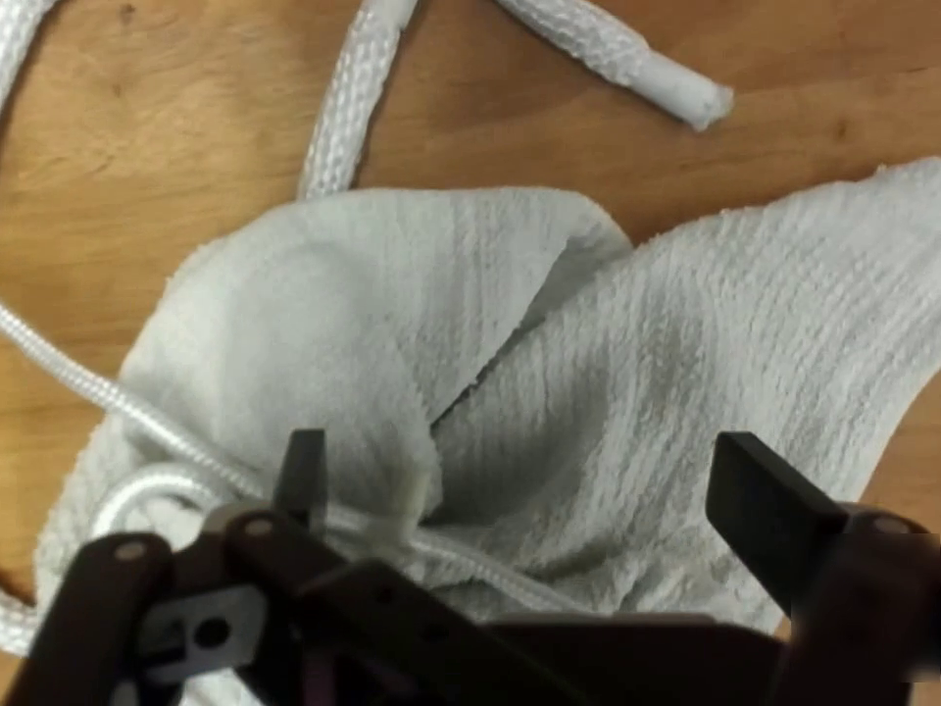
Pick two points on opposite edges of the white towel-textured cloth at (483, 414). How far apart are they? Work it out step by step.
Real size ≈ 20.1 cm
Opposite edges: (194, 430), (918, 390)
Size in the image = √((918 - 194)² + (430 - 390)²) = 725 px
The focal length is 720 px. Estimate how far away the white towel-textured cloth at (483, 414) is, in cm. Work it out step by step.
Depth = focal length × real size / size in the image = 720 × 20.1 / 725 = 20.0 cm
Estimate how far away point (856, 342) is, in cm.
19.8
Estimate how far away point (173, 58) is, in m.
0.205
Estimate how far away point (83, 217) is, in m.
0.211
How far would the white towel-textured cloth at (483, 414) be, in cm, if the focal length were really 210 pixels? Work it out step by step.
Depth = focal length × real size / size in the image = 210 × 20.1 / 725 = 5.8 cm
